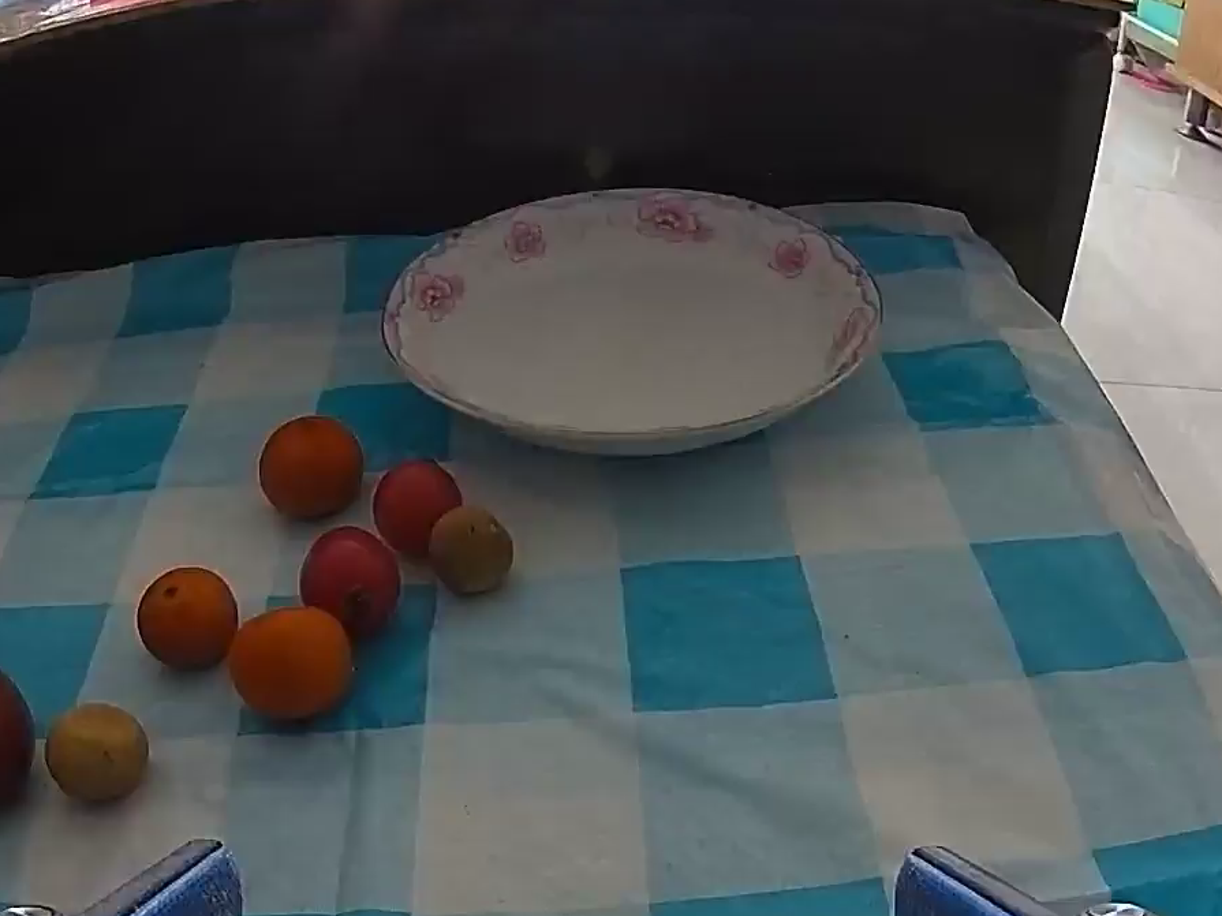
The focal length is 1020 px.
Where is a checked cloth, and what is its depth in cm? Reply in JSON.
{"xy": [714, 739], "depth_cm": 25.8}
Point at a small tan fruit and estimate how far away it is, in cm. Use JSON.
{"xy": [471, 550], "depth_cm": 29.1}
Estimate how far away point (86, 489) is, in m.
0.349
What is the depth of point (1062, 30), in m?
0.368
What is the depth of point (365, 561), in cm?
28.0
